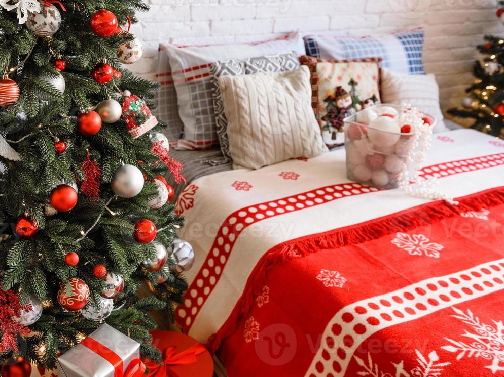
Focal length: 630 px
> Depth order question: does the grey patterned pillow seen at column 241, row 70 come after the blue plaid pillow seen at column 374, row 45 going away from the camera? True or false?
False.
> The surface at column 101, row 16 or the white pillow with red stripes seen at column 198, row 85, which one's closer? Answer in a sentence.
The surface at column 101, row 16 is closer to the camera.
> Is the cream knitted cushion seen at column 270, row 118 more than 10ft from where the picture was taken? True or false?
False.
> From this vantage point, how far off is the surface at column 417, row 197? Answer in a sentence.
The camera is 7.3ft from the surface at column 417, row 197.
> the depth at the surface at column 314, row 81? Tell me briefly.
Close to 8.4ft.
